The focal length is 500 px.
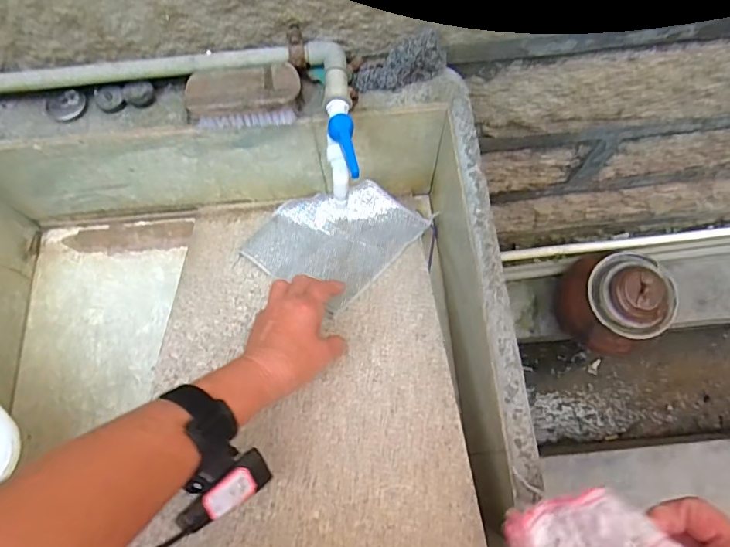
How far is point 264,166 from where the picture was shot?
2.162 ft

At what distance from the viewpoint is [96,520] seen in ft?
0.889

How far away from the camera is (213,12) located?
51.8cm

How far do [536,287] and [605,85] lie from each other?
68.1 cm

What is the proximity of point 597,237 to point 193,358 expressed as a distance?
44.78 inches

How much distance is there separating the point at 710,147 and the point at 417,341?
2.514ft

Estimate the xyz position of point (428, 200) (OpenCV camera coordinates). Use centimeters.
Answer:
(9.7, -11.1, 75.6)

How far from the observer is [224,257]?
0.656 metres

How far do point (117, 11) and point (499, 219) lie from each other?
871mm

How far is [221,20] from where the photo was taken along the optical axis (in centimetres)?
52.8

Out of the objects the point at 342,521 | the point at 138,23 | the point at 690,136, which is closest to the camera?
the point at 342,521

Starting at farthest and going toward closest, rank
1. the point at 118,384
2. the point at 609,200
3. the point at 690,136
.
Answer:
the point at 609,200 → the point at 690,136 → the point at 118,384

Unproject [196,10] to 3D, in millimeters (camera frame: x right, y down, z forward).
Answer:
(-174, -272, 517)

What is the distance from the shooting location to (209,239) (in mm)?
684

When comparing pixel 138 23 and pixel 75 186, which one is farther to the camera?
pixel 75 186

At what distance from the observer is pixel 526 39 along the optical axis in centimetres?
59.9

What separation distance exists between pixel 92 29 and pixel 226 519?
51.0cm

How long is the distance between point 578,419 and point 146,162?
48.30 inches

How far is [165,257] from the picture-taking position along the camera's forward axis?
73.2cm

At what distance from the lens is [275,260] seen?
638 mm

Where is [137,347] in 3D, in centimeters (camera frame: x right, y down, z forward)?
(-31.2, 10.1, 68.5)

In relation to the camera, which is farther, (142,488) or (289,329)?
(289,329)

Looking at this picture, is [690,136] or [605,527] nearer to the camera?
[605,527]
